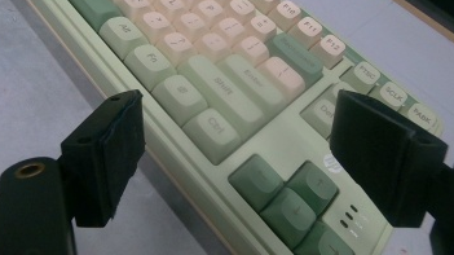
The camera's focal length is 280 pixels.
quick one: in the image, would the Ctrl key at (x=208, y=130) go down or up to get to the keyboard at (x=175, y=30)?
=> Up.
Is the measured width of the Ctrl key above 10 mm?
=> Yes.
